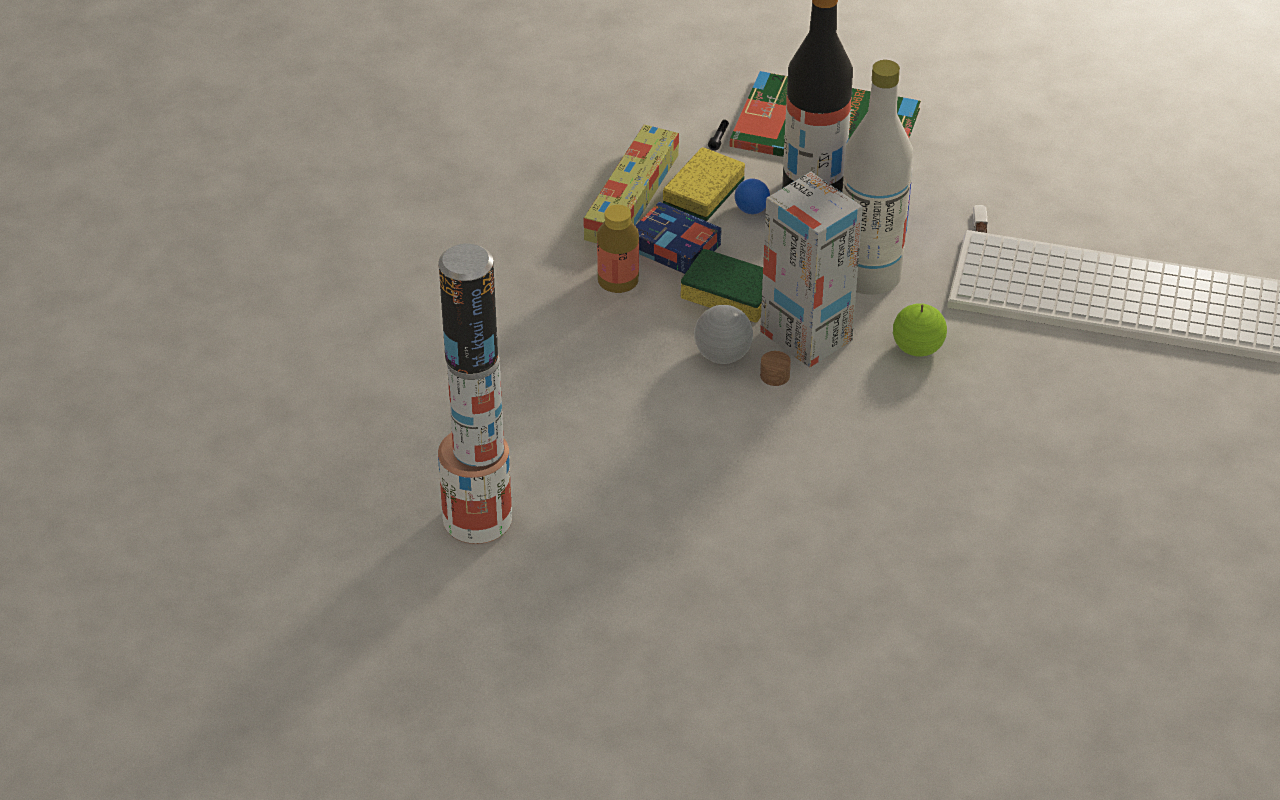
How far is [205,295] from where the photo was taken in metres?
3.079

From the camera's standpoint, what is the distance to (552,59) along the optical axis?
340.3cm

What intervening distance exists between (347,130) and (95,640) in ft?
2.804

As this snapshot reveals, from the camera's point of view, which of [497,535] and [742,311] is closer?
[497,535]

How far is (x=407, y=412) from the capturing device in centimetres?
294.1

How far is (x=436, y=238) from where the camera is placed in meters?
3.152

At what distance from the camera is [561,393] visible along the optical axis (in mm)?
2963

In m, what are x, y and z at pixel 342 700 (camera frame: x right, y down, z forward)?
(-0.298, 0.301, 2.648)

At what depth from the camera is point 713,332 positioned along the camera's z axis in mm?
2952

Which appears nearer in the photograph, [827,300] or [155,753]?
[155,753]

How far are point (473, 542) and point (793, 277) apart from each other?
470mm

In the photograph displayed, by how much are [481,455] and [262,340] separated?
0.432 metres

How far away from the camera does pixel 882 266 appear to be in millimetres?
3052

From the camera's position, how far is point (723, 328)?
295.0 centimetres

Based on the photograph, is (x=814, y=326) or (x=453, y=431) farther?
(x=814, y=326)

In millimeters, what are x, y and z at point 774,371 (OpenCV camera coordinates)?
(151, -32, 2956)

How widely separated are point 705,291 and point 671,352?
0.089 m
